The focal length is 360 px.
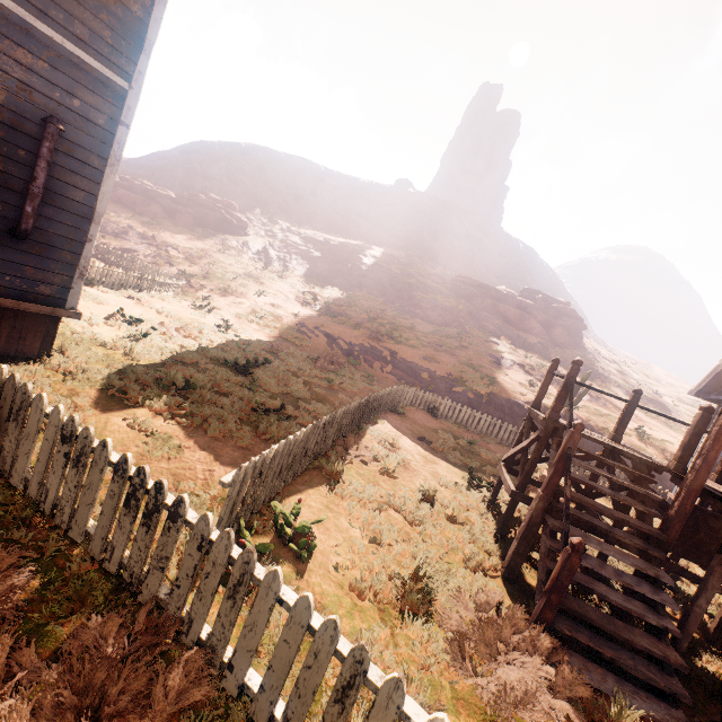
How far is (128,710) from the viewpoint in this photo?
215 cm

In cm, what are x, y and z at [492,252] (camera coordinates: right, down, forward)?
(2467, -2043, 6775)

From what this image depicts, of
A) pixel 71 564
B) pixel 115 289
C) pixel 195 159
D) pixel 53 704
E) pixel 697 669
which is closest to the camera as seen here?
pixel 53 704

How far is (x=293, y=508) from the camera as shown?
4824mm

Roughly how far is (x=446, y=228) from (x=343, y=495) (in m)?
68.1

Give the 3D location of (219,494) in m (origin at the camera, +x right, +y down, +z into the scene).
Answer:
(-1.92, 1.81, 4.90)

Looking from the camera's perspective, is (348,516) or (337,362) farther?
(337,362)

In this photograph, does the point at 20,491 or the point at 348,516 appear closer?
the point at 20,491

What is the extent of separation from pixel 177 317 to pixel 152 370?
30.4 feet

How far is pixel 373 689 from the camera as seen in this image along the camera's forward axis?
218cm

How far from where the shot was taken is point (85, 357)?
7.89m

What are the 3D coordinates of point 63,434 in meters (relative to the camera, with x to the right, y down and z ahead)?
(-2.83, 0.70, 3.44)

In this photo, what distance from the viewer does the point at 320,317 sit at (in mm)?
26719

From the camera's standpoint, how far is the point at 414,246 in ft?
202

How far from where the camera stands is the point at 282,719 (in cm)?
242

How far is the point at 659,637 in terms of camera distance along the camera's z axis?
4.34 meters

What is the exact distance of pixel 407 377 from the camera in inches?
861

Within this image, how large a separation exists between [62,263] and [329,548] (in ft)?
21.6

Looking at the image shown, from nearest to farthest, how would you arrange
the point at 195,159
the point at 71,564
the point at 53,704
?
the point at 53,704 → the point at 71,564 → the point at 195,159

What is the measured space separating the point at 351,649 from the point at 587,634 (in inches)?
144

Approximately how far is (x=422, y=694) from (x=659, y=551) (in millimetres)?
4058

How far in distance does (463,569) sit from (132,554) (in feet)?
14.1

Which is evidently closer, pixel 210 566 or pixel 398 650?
pixel 210 566
